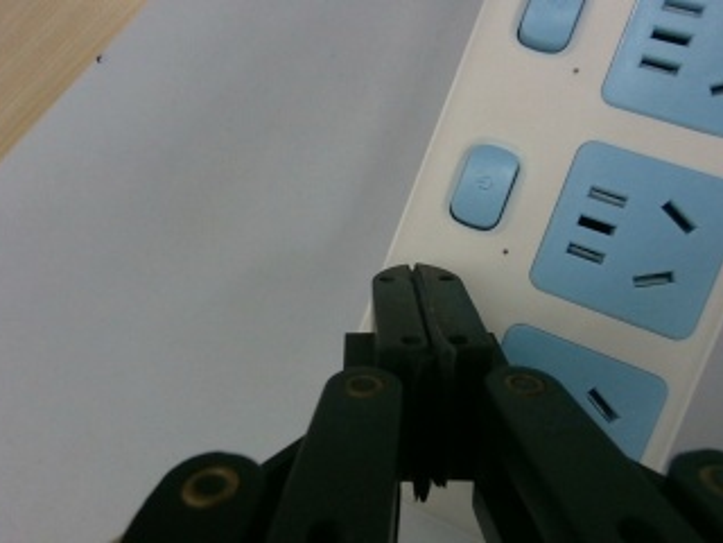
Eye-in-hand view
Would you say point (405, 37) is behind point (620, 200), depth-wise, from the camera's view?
yes
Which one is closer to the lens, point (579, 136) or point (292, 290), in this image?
point (579, 136)
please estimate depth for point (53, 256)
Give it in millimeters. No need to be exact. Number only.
174
